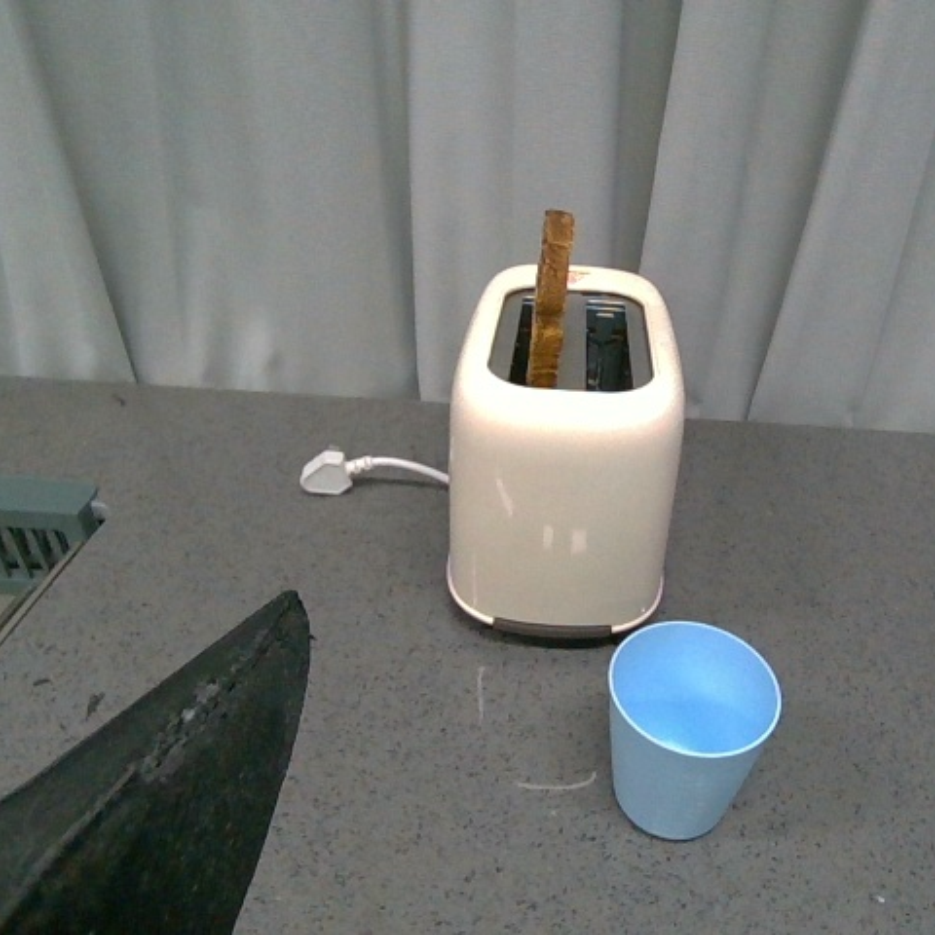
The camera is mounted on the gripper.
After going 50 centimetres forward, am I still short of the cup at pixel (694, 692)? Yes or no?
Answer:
no
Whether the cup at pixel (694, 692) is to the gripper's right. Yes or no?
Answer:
yes
